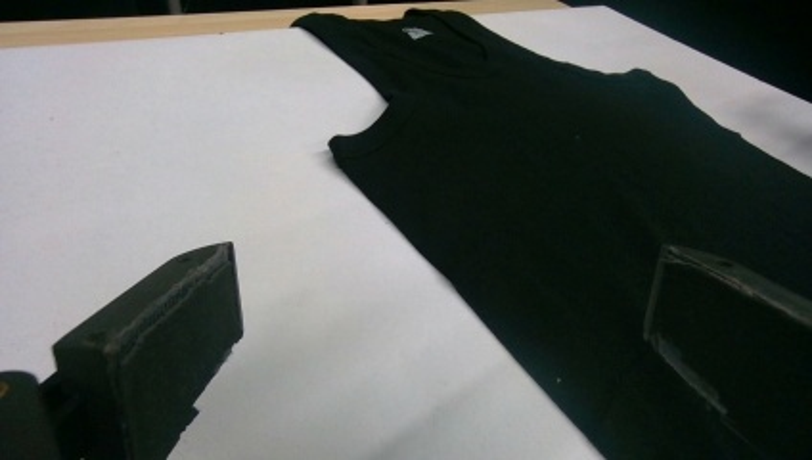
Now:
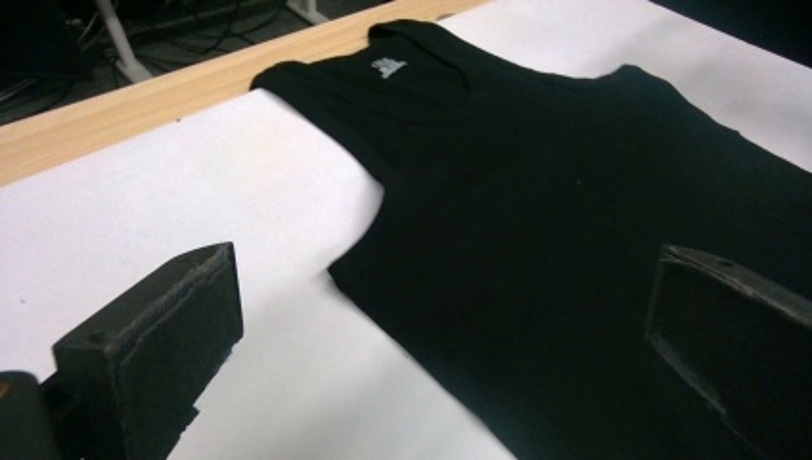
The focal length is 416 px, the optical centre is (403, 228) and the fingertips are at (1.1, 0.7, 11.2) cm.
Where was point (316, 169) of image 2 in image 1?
[336, 86]
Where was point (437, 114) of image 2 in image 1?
[454, 69]
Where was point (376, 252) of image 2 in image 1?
[377, 143]
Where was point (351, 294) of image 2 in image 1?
[347, 169]
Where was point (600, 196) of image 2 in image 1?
[597, 151]
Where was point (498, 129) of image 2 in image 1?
[508, 89]
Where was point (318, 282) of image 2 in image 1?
[319, 158]
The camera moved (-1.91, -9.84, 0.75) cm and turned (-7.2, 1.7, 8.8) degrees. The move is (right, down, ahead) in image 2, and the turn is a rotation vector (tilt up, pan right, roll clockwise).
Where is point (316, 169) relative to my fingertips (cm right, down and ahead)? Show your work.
Match in image 1: (336, 86)
Lens distortion: small
With the camera's turn undone = (336, 86) rotated by (7.2, -1.7, -8.8) degrees = (293, 38)
Disparity in y = 38 − 169 = -131 px
Pixels from centre = 38 − 228 = -190 px
Depth = (focal length × move down − pixels from centre × move ahead) / disparity = (416 × (-9.84) − (-190) × 0.75) / (-131) = (-4093.44 − (-142.5)) / (-131) = -3950.94 / (-131) = 30.2 cm
Right of the camera = (x − centre x) × depth / focal length = (316 − 403) × 30.2 / 416 = -6.3 cm
Down from the camera = (y − centre y) × depth / focal length = (169 − 228) × 30.2 / 416 = -4.3 cm
Offset = (right, down, depth) − fingertips = (-6.3, -4.3, 30.2) − (1.1, 0.7, 11.2) = (-7.4, -5.0, 19.0) cm
Between the fingers? no
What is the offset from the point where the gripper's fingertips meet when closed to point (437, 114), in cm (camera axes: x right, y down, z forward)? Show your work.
Match in image 1: (454, 69)
Lens distortion: small
With the camera's turn undone = (454, 69) rotated by (7.2, -1.7, -8.8) degrees = (414, 1)
Disparity in y = 1 − 114 = -113 px
Pixels from centre = 1 − 228 = -227 px
Depth = (focal length × move down − pixels from centre × move ahead) / disparity = (416 × (-9.84) − (-227) × 0.75) / (-113) = (-4093.44 − (-170.25)) / (-113) = -3923.19 / (-113) = 34.7 cm
Right of the camera = (x − centre x) × depth / focal length = (437 − 403) × 34.7 / 416 = 2.8 cm
Down from the camera = (y − centre y) × depth / focal length = (114 − 228) × 34.7 / 416 = -9.5 cm
Offset = (right, down, depth) − fingertips = (2.8, -9.5, 34.7) − (1.1, 0.7, 11.2) = (1.7, -10.2, 23.5) cm
Between the fingers? no
